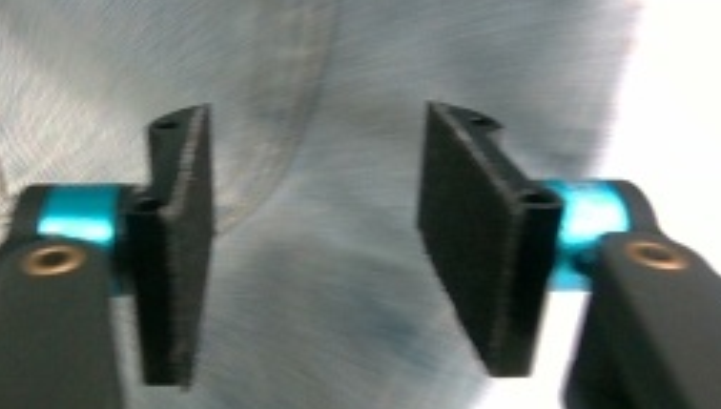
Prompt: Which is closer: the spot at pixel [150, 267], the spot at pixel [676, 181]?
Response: The spot at pixel [150, 267].

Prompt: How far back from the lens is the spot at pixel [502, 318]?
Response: Approximately 3.5 inches.

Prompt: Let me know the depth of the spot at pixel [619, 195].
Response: Approximately 3.6 inches.

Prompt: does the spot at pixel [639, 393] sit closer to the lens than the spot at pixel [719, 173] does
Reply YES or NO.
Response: YES.

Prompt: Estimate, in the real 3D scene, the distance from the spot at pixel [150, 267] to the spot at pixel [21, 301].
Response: Approximately 0.7 inches.

